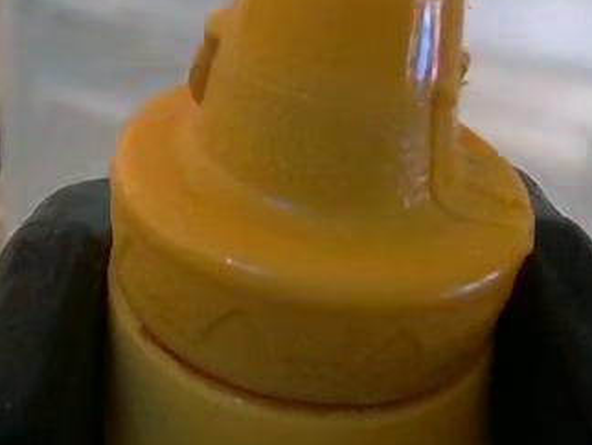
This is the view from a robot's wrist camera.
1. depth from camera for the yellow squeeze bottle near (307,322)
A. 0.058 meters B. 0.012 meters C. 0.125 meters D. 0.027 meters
A
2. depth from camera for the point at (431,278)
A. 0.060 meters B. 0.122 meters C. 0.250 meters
A
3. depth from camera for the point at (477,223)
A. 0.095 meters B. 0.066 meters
B
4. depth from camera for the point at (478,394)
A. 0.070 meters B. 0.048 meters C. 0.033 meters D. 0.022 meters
A
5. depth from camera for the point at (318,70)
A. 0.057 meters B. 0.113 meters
A
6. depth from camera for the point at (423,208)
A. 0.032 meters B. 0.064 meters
B
